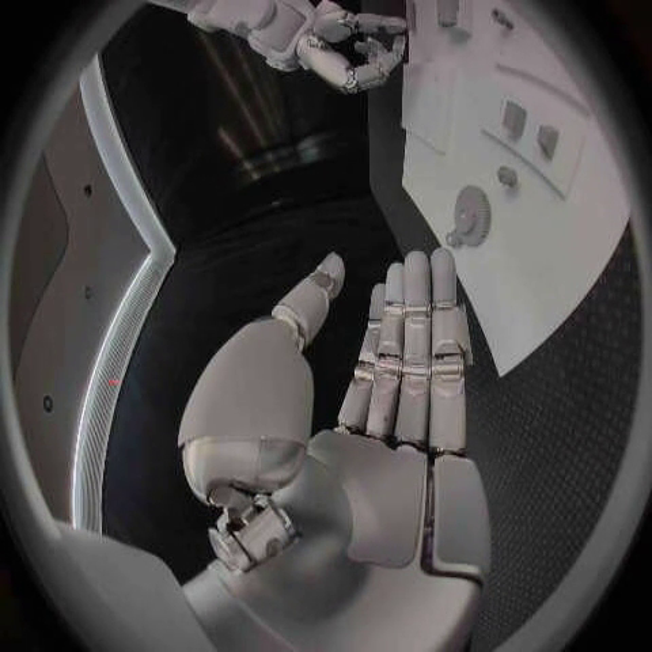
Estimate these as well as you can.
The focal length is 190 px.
### I'd like the distance from the camera to the gear at (x=469, y=216).
A: 3.2 in
B: 5.8 in
B: 5.8 in

### I'd like the distance from the camera to pixel (x=174, y=242).
A: 38.7 in
B: 8.6 in
C: 18.3 in
D: 4.1 in
A: 38.7 in

### I'd like the distance from the camera to pixel (x=356, y=127).
A: 7.0 in
B: 13.7 in
C: 27.1 in
C: 27.1 in

### I'd like the distance from the camera to pixel (x=389, y=179).
A: 15.2 in
B: 7.1 in
C: 10.4 in
A: 15.2 in

### I'd like the distance from the camera to pixel (x=256, y=309).
A: 22.3 in
B: 33.4 in
B: 33.4 in

### I'd like the distance from the camera to pixel (x=257, y=208).
A: 39.7 in
B: 28.3 in
C: 14.4 in
D: 20.2 in
A: 39.7 in

### How far is the gear at (x=469, y=216) to pixel (x=188, y=239)?
A: 34.1 in
B: 57.5 in
B: 57.5 in

### For this image, determine the depth of pixel (x=188, y=239).
A: 84.5 in
B: 18.8 in
C: 39.9 in
D: 8.9 in
C: 39.9 in

